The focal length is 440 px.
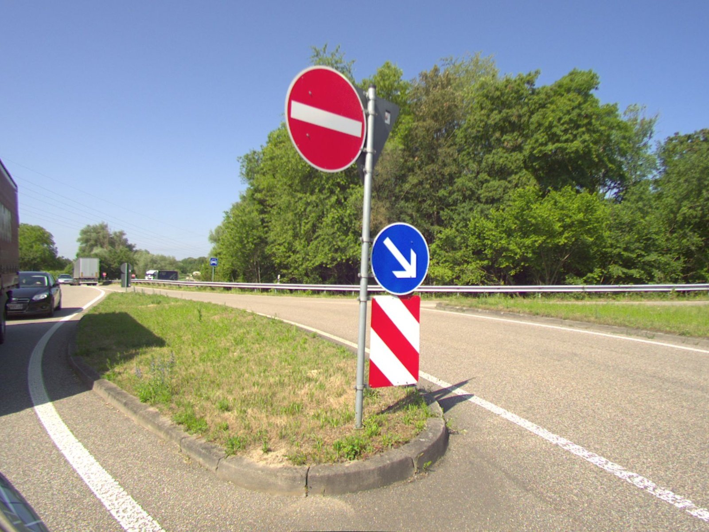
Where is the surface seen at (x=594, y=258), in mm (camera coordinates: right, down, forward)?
(15680, -464, 29214)

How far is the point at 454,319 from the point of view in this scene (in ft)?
41.7

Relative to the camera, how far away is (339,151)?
3490mm

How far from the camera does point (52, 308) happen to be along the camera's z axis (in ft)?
46.4

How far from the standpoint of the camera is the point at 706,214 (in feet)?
92.0

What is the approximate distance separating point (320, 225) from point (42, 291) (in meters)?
20.1

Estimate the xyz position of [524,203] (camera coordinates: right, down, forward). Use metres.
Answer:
(10.19, -3.65, 26.62)

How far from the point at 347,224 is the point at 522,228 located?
12.7m

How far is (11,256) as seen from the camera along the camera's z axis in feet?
31.5

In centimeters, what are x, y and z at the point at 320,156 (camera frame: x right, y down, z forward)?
(-25, -79, 325)

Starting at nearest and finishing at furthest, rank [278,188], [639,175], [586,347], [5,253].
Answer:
[586,347]
[5,253]
[278,188]
[639,175]

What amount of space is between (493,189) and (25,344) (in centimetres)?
3013

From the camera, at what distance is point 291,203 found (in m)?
33.7

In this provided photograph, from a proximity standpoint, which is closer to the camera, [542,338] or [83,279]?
[542,338]

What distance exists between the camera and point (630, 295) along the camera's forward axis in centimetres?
2154

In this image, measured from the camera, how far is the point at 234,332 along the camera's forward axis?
9.17 m

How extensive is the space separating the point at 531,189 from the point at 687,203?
9.51 meters

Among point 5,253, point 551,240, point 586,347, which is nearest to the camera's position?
point 586,347

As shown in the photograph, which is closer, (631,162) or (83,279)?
(631,162)

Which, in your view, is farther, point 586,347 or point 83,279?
point 83,279

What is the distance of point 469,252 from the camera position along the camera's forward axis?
110 feet

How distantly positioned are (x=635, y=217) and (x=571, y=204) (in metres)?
6.37

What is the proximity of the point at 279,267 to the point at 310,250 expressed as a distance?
962cm
